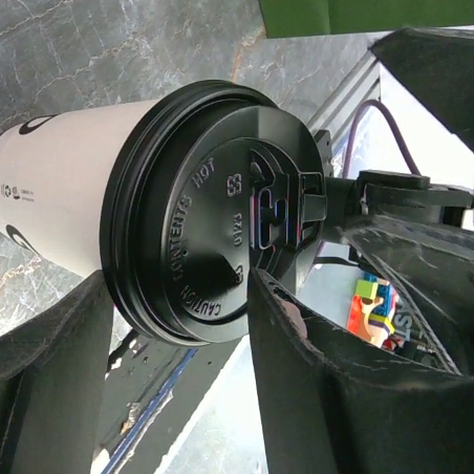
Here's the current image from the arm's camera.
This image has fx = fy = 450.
### Do you know how far the fingertips are from the black lid, in centimetres?
2.6

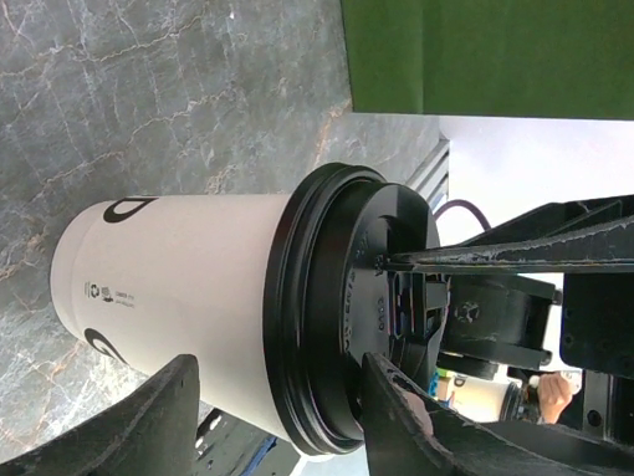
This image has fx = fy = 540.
### Do you know how far the fingertips are from the black lid near (358, 218), in centimetres?
4.6

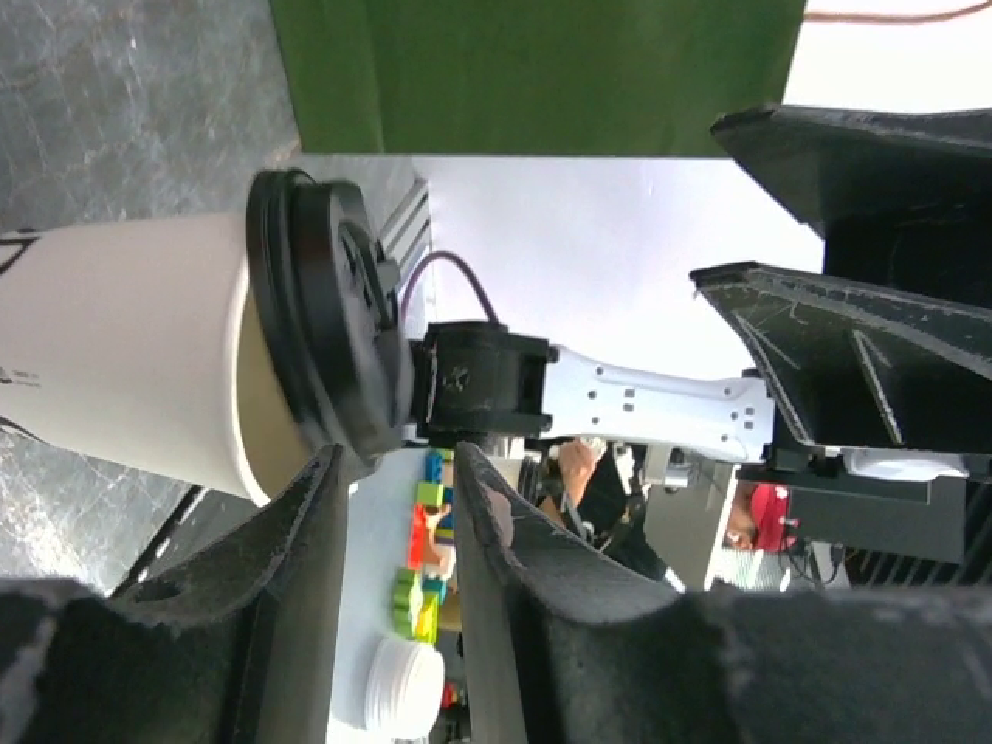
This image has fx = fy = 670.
### Do you know how far the fingertips are from the black lid, in centimetres?
4.5

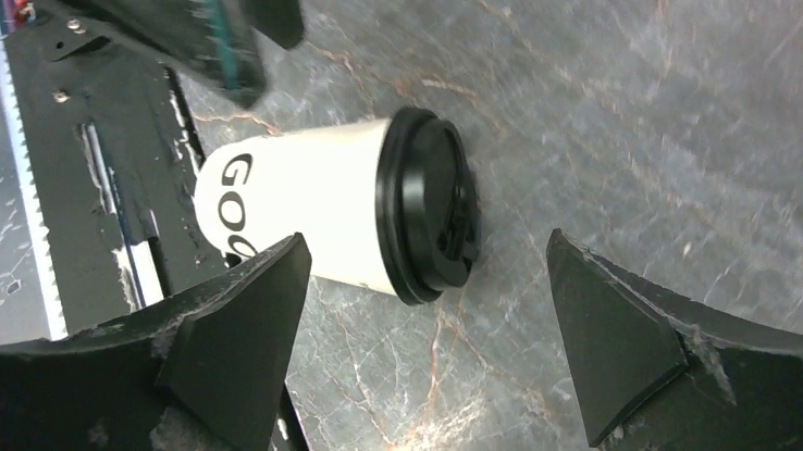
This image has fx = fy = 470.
### Do you know how far the fingertips are from the black lid near (425, 189), in centimetres?
4.4

